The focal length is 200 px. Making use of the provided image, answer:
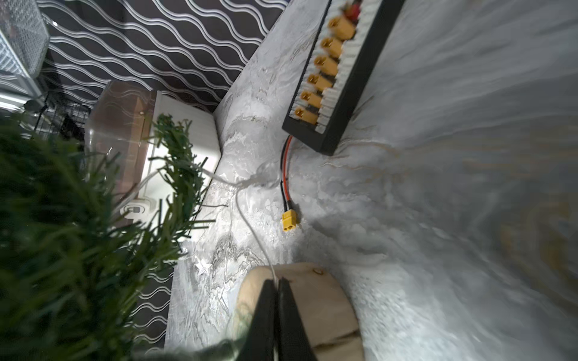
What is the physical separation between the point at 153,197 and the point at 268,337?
481mm

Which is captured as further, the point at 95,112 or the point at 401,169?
the point at 95,112

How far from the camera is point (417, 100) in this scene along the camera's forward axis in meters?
0.129

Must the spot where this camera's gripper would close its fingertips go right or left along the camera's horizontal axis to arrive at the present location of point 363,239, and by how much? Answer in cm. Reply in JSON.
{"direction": "right", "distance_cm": 5.9}

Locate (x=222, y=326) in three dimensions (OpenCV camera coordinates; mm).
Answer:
(-88, 212, 307)

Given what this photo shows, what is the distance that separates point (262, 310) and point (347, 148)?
13.2cm

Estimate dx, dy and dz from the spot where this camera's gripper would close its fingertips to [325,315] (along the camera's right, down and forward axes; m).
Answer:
(0.028, 0.031, 0.033)

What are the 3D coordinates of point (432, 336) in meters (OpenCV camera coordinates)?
(0.079, 0.077, 0.105)

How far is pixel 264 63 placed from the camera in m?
0.333

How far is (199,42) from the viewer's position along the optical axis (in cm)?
42.0

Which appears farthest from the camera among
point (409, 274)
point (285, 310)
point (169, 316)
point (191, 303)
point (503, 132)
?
point (169, 316)

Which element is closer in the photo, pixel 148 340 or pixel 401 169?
pixel 401 169

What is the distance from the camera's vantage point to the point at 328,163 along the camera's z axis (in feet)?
0.600

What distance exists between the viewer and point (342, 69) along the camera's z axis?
0.164 metres

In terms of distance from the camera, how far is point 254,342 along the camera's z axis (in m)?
0.061

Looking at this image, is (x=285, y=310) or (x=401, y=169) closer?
(x=285, y=310)

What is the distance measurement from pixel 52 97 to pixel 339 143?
2.500 feet

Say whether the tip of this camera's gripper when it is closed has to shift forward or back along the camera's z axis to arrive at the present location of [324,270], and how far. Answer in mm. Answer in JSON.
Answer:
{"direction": "forward", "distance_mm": 68}

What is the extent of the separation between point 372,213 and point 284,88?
0.192 metres

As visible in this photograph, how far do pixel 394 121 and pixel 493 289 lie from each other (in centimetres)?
9.8

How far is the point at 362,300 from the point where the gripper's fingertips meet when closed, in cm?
7.5

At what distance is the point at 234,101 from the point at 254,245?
28.8 cm

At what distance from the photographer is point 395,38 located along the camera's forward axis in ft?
0.485

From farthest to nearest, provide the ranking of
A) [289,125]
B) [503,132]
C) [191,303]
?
1. [191,303]
2. [289,125]
3. [503,132]

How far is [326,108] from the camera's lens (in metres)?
0.172

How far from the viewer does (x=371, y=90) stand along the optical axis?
0.158m

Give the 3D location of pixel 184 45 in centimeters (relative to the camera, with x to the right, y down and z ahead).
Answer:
(-20.2, -26.2, 43.0)
